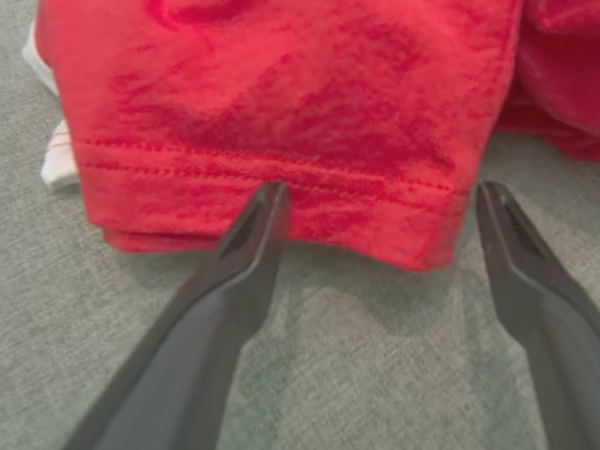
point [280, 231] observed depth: 9.8 centimeters
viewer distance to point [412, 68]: 8.7 centimeters
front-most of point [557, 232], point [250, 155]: point [250, 155]
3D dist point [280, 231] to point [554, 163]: 9.2 centimeters
